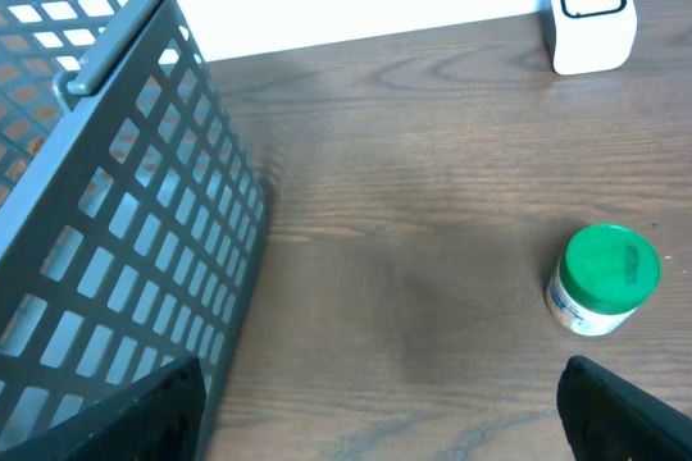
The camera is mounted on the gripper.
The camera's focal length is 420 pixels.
the green-lidded jar near 604,281 left/right from fingers: right: 162mm
the green-lidded jar near 604,281 axial distance ahead of gripper: 180mm
